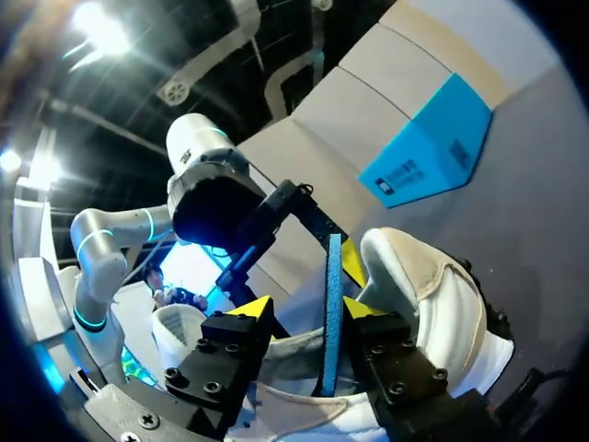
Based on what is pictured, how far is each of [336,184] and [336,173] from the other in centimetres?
12.1

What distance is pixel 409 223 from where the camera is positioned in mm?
363

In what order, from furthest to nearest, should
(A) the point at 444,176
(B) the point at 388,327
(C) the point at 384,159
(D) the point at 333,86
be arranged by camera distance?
(D) the point at 333,86, (C) the point at 384,159, (A) the point at 444,176, (B) the point at 388,327

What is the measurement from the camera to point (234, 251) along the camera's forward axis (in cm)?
18.2

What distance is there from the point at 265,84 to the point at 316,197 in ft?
14.037

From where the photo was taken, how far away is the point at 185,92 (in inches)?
110.92

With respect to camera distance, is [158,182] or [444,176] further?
[158,182]

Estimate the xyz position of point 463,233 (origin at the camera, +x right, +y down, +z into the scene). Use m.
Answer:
(0.194, 0.009, 0.184)

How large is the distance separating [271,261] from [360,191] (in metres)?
1.084

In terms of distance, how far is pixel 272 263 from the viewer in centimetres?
185.7

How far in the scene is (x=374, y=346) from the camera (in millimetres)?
66

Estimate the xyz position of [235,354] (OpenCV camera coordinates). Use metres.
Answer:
(-0.029, 0.052, 0.062)

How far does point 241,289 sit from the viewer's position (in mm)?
181

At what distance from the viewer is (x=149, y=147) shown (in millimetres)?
3108

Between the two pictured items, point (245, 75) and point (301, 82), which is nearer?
point (245, 75)

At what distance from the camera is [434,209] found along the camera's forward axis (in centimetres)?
29.7

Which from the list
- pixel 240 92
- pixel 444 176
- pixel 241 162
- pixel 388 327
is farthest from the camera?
pixel 240 92

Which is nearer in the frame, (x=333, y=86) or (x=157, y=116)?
(x=333, y=86)

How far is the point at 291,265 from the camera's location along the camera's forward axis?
1781 mm

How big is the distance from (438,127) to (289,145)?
5.383 ft

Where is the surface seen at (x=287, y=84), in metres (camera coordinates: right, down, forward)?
(-0.550, -3.942, 4.302)

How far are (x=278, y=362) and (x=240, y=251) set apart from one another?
0.361 feet

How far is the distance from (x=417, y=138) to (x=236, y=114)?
5.309 metres
